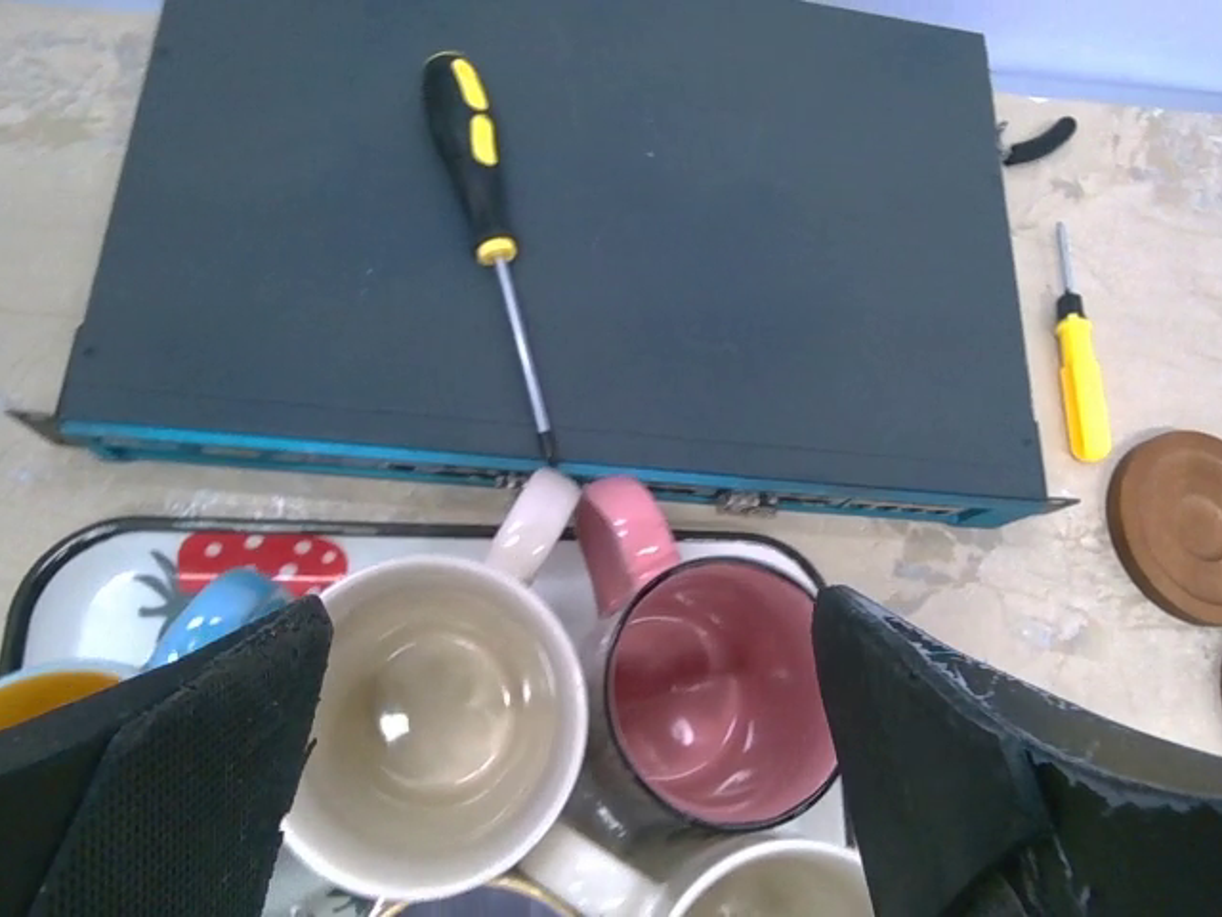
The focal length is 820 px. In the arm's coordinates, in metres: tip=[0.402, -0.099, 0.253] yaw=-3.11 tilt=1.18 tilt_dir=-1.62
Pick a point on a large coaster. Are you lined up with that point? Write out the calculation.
Large coaster: at (1200, 526)
Where the gripper would land, going straight down: (526, 669)
Gap right in the picture ~ 0.378 m
Gap up in the picture ~ 0.093 m
Picture right, in the arm's axes = (cos(yaw), sin(yaw)) = (cos(-3.11), sin(-3.11)) = (-1.000, -0.032)
Picture up, in the arm's axes = (-sin(yaw), cos(yaw)) = (0.032, -1.000)
Move = gap right * picture right + gap up * picture up = 0.378 * (-1.000, -0.032) + 0.093 * (0.032, -1.000) = (-0.375, -0.105) m
Target = tip + move = (0.402, -0.099) + (-0.375, -0.105) = (0.027, -0.204) m
Length of the move = sqrt((-0.375)**2 + (-0.105)**2) = 0.389 m
Lined up (within 0.02 m)? 0.389 >= 0.02, so no
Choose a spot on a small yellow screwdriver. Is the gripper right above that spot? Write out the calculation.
Small yellow screwdriver: at (1081, 371)
Where the gripper would land, going straight down: (526, 669)
Gap right in the picture ~ 0.311 m
Gap up in the picture ~ 0.176 m
Picture right, in the arm's axes = (cos(yaw), sin(yaw)) = (cos(-3.11), sin(-3.11)) = (-1.000, -0.032)
Picture up, in the arm's axes = (-sin(yaw), cos(yaw)) = (0.032, -1.000)
Move = gap right * picture right + gap up * picture up = 0.311 * (-1.000, -0.032) + 0.176 * (0.032, -1.000) = (-0.305, -0.186) m
Target = tip + move = (0.402, -0.099) + (-0.305, -0.186) = (0.097, -0.285) m
Length of the move = sqrt((-0.305)**2 + (-0.186)**2) = 0.357 m
Lined up (within 0.02 m)? 0.357 >= 0.02, so no
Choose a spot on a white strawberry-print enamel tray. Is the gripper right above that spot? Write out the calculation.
White strawberry-print enamel tray: at (115, 581)
Where the gripper would land, going straight down: (526, 669)
Gap right in the picture ~ -0.167 m
Gap up in the picture ~ 0.043 m
Picture right, in the arm's axes = (cos(yaw), sin(yaw)) = (cos(-3.11), sin(-3.11)) = (-1.000, -0.032)
Picture up, in the arm's axes = (-sin(yaw), cos(yaw)) = (0.032, -1.000)
Move = gap right * picture right + gap up * picture up = -0.167 * (-1.000, -0.032) + 0.043 * (0.032, -1.000) = (0.168, -0.038) m
Target = tip + move = (0.402, -0.099) + (0.168, -0.038) = (0.570, -0.137) m
Length of the move = sqrt(0.168**2 + (-0.038)**2) = 0.172 m
Lined up (within 0.02 m)? 0.172 >= 0.02, so no
